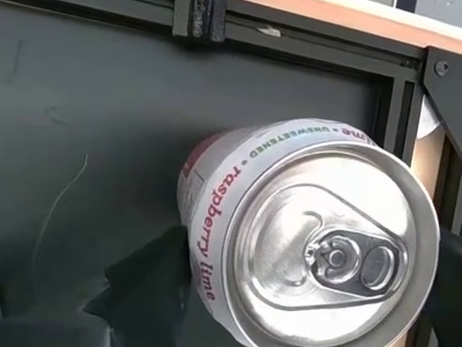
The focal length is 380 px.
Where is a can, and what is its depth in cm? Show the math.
Location: (308, 215)
Endpoints: (192, 268), (437, 219)
Apparent size = √((437 - 192)² + (268 - 219)²) = 250 px
Physical size ≈ 6.0 cm
Distance from the camera = focal length × physical size / apparent size = 380 × 6.0 / 250 = 9.1 cm
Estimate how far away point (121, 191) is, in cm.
18.4
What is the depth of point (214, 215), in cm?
8.7
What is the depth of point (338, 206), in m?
0.087
